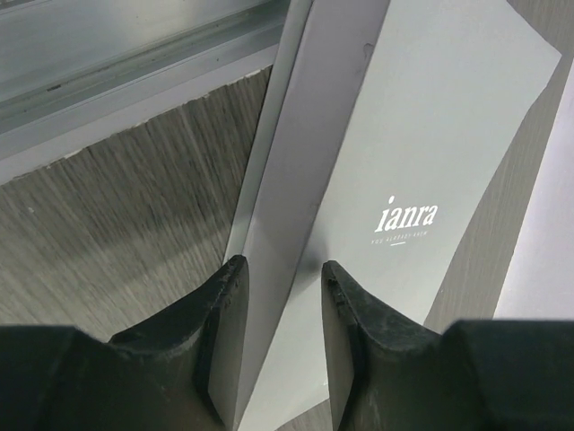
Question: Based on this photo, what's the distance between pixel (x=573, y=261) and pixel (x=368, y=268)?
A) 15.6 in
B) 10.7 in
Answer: A

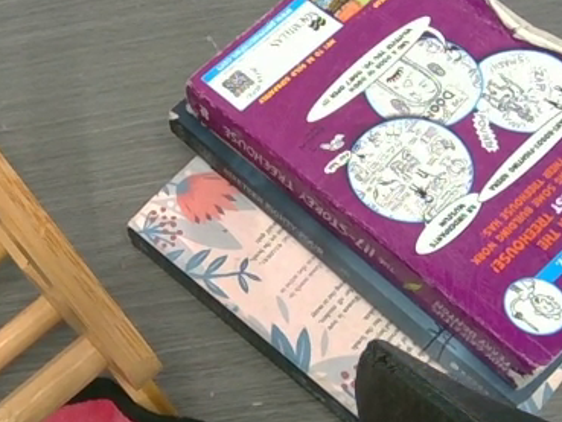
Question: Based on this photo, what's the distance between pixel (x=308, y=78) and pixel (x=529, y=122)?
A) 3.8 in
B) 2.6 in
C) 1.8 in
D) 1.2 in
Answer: A

